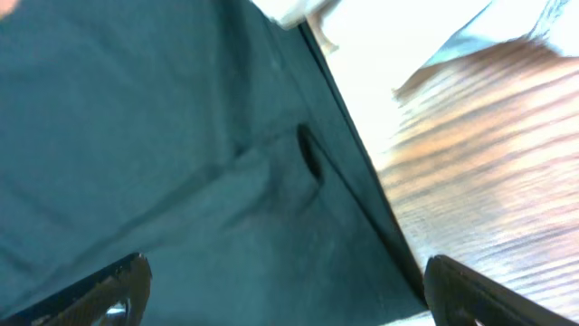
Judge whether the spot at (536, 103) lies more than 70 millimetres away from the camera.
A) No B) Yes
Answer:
B) Yes
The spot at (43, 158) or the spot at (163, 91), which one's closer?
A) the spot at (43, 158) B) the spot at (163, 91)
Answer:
B) the spot at (163, 91)
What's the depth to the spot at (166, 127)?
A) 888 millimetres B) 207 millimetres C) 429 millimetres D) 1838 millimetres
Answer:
B) 207 millimetres
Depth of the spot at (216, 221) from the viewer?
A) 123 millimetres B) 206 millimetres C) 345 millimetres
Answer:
B) 206 millimetres
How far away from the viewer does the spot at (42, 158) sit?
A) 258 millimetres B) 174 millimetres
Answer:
A) 258 millimetres
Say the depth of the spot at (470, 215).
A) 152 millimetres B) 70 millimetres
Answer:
A) 152 millimetres
